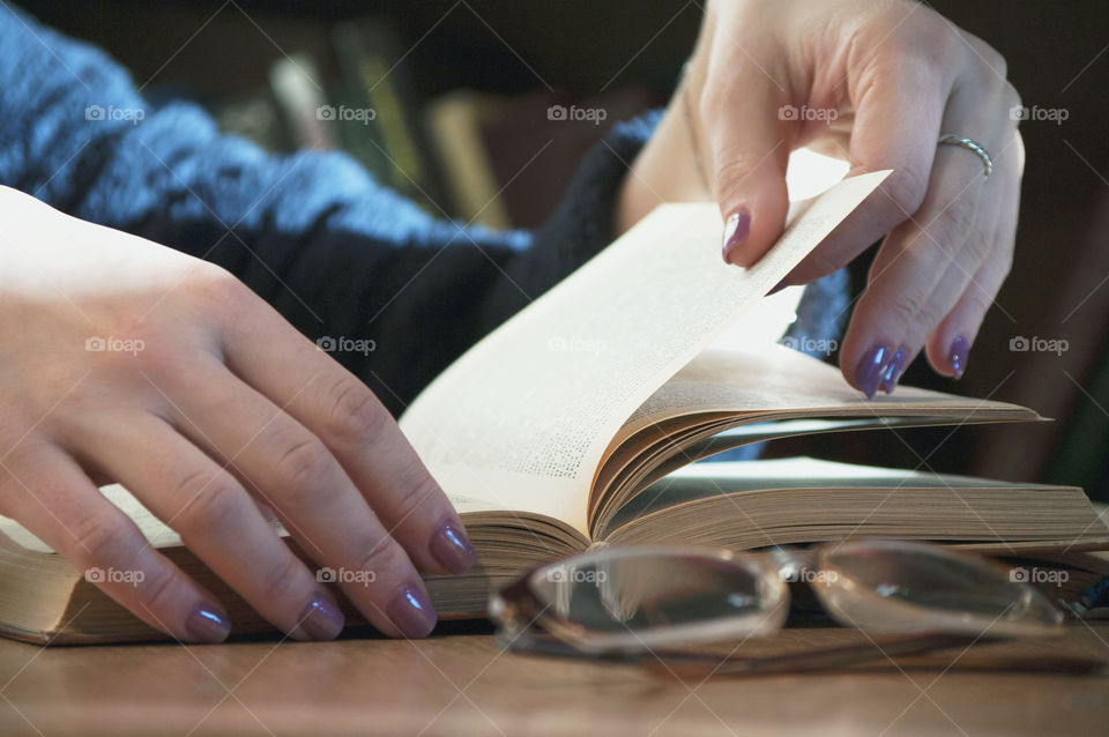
> How far is the eyeglasses from me, looking through this camera?
29.2 cm.
> wondering how long the eyeglasses is
13.0 cm.
